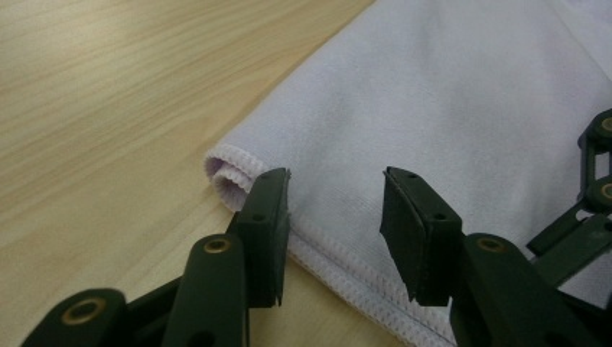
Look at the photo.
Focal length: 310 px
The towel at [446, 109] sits 7 inches from the camera.
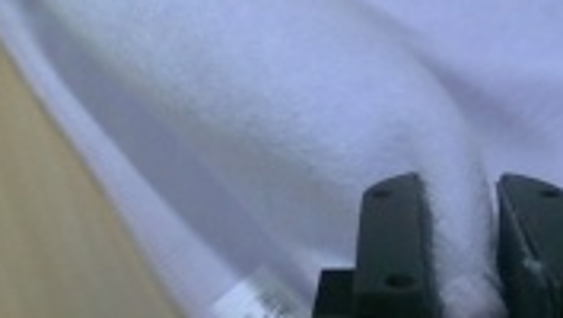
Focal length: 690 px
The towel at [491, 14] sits 8 inches from the camera.
